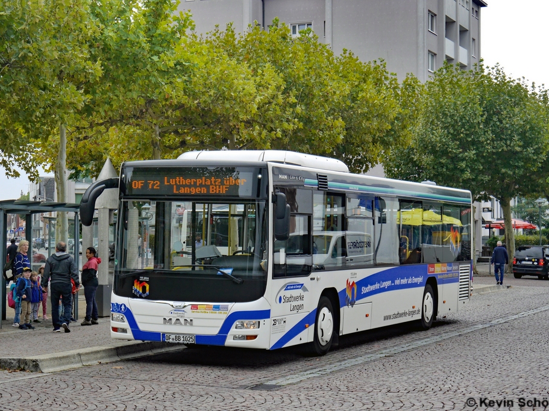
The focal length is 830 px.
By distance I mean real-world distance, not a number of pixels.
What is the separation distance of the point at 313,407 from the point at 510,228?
4218 centimetres

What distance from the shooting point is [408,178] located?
4340 cm

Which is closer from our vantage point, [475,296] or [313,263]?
[313,263]

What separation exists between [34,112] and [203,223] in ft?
22.7

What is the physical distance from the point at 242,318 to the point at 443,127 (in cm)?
3268

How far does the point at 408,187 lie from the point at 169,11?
878 cm

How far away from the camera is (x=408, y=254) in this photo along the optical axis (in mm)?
15144

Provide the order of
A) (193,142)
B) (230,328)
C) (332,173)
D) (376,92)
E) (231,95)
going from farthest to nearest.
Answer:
1. (376,92)
2. (193,142)
3. (231,95)
4. (332,173)
5. (230,328)

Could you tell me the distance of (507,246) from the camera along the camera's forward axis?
1922 inches

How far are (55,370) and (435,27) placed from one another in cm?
4908

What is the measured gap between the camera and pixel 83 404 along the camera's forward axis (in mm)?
8212

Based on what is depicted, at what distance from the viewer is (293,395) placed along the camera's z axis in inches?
349

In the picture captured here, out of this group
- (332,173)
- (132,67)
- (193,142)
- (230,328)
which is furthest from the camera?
(193,142)

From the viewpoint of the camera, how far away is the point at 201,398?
8658 millimetres

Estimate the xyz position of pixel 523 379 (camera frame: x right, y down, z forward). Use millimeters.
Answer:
(2960, 2066, 9859)

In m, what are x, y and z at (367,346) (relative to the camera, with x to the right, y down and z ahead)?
(1.53, 2.32, 13.64)

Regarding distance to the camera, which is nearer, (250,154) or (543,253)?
(250,154)

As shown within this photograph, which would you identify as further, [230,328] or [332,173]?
[332,173]

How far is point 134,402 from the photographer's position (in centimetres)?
834

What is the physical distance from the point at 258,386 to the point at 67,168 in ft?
83.1

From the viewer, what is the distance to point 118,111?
2372 cm

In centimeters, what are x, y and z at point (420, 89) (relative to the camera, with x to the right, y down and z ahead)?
(787, -624, 4478)

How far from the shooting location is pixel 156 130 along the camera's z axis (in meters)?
25.2
